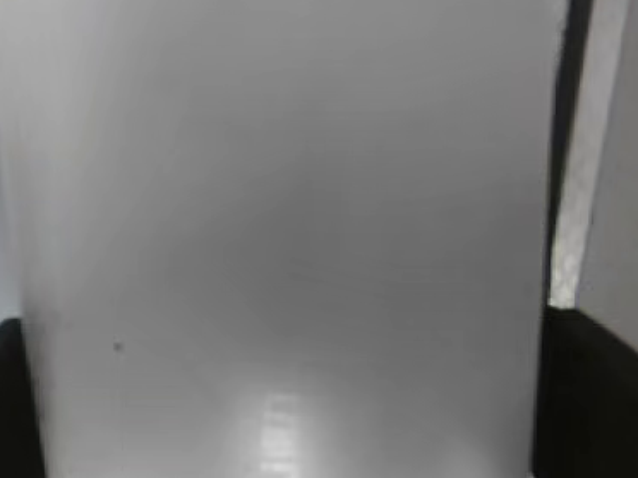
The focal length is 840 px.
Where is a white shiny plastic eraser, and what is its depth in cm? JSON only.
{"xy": [273, 274], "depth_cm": 9.7}
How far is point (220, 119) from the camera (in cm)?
9.2
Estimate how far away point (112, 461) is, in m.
0.105
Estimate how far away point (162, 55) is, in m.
0.090
